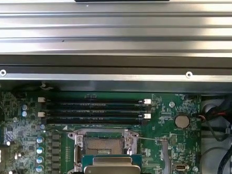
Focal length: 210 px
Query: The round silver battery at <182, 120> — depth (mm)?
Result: The round silver battery at <182, 120> sits about 300 mm away.
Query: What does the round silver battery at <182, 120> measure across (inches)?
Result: Something like 0.9 in.
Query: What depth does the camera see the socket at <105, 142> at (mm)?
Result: Looks like 298 mm.
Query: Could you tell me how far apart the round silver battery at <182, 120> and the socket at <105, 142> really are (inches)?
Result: Roughly 4.6 in in a straight line.
